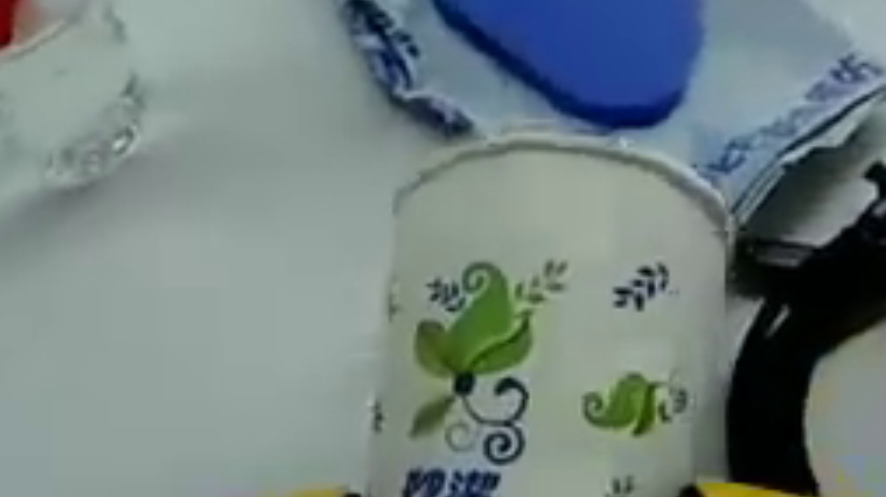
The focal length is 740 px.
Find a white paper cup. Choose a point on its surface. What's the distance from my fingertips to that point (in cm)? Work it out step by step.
Where the fingertips would meet: pixel (508, 453), depth: about 12.4 cm
White paper cup: pixel (558, 264), depth: about 10.8 cm
Forward = object depth - fingertip depth = 10.8 - 12.4 = -1.6 cm
Right of the fingertips: about 0.8 cm
Down from the fingertips: about -3.6 cm
Distance = sqrt(forward^2 + right^2 + down^2) = sqrt((-1.6)^2 + 0.8^2 + (-3.6)^2) = 4.0 cm
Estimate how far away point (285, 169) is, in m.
0.224
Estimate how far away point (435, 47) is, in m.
0.242
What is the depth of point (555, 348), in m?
0.104
